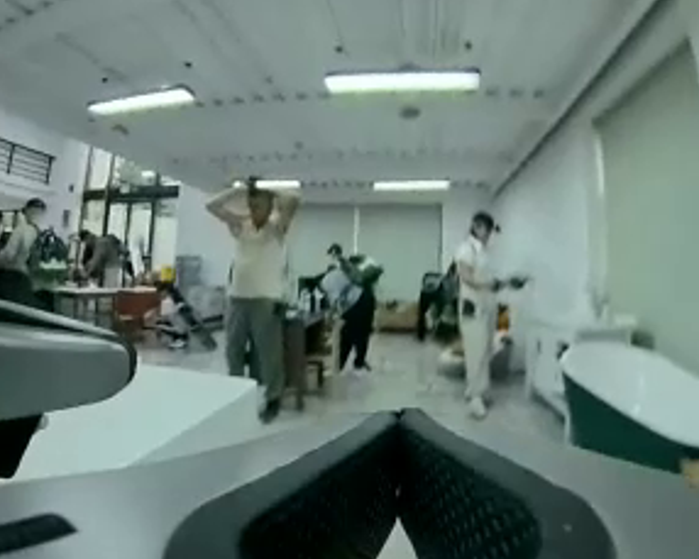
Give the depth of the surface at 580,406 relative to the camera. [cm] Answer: 164.1 cm
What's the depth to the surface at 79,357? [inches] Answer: 5.2 in
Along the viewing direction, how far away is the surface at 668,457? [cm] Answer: 98.4 cm
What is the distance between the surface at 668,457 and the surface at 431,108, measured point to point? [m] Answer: 3.417 m
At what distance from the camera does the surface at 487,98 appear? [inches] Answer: 128.3 in
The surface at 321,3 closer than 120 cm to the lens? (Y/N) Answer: N
